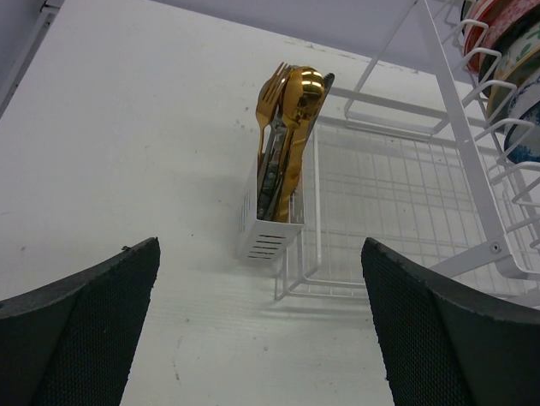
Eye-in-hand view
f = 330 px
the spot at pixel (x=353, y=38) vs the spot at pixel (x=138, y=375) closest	spot at pixel (x=138, y=375)
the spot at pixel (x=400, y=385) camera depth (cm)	9.9
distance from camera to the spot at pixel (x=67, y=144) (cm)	43.9
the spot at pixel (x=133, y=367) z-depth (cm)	33.8
